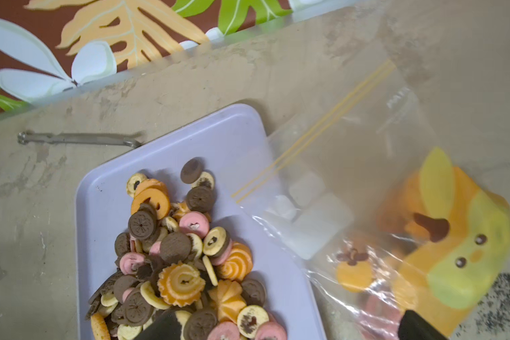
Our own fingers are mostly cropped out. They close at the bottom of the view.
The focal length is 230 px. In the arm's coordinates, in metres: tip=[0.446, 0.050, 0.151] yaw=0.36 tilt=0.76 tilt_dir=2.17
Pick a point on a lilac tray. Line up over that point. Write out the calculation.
Lilac tray: at (217, 138)
Spot straight below the gripper: (319, 289)
Error right in the picture ≈ -0.121 m
Error up in the picture ≈ 0.162 m
Picture right, in the arm's axes = (cos(yaw), sin(yaw)) = (cos(0.36), sin(0.36)) = (0.936, 0.352)
Picture up, in the arm's axes = (-sin(yaw), cos(yaw)) = (-0.352, 0.936)
Move = error right * picture right + error up * picture up = -0.121 * (0.936, 0.352) + 0.162 * (-0.352, 0.936) = (-0.170, 0.109) m
Goal = tip + move = (0.446, 0.050) + (-0.170, 0.109) = (0.276, 0.159) m
Length of the move = sqrt((-0.170)^2 + 0.109^2) = 0.202 m
Lined up before the move (within 0.02 m)? 0.202 >= 0.02, so no
